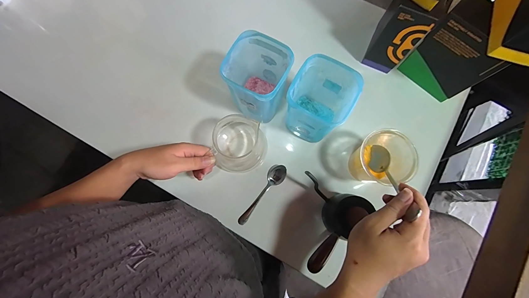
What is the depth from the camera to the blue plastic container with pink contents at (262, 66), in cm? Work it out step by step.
Opposite edges: (274, 38), (243, 115)
True size across the line of sight ~ 15.0 cm
Size in the image = sqrt((274 - 243)**2 + (115 - 38)**2) = 83 px
Focal length ~ 240 px
Depth = focal length * true size / size in the image = 240 * 15.0 / 83 = 43.4 cm
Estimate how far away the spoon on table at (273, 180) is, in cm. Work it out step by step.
Opposite edges: (281, 164), (244, 224)
True size across the line of sight ~ 13.7 cm
Size in the image = sqrt((281 - 244)**2 + (224 - 164)**2) = 70 px
Depth = focal length * true size / size in the image = 240 * 13.7 / 70 = 47.0 cm
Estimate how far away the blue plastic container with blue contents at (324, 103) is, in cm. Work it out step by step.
Opposite edges: (341, 62), (300, 138)
True size across the line of sight ~ 15.5 cm
Size in the image = sqrt((341 - 300)**2 + (138 - 62)**2) = 86 px
Depth = focal length * true size / size in the image = 240 * 15.5 / 86 = 43.3 cm
